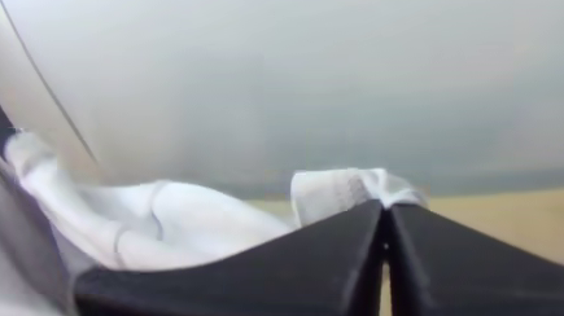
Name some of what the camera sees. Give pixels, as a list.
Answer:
- shirt (167,219)

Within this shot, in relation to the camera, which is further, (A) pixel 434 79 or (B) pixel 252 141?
(B) pixel 252 141

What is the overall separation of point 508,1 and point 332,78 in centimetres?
30.0

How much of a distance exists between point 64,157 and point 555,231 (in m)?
1.49

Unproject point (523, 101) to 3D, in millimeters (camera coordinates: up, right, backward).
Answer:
(75, 341, -565)

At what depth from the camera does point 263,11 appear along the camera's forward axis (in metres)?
0.67

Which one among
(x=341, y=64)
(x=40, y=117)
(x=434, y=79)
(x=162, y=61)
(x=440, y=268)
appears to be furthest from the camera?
(x=40, y=117)

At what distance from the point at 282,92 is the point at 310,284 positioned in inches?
28.34

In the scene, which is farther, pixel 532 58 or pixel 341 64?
pixel 341 64

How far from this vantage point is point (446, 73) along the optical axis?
0.59 m

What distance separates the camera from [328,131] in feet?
2.54

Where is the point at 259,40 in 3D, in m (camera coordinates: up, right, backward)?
(0.188, -0.039, -0.708)

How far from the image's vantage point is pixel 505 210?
519 mm

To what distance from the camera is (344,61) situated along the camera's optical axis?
65.9cm

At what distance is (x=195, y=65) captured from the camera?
820 millimetres

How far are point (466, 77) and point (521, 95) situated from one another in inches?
3.39

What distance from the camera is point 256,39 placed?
71.0 centimetres

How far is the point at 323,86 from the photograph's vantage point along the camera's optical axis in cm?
71.2
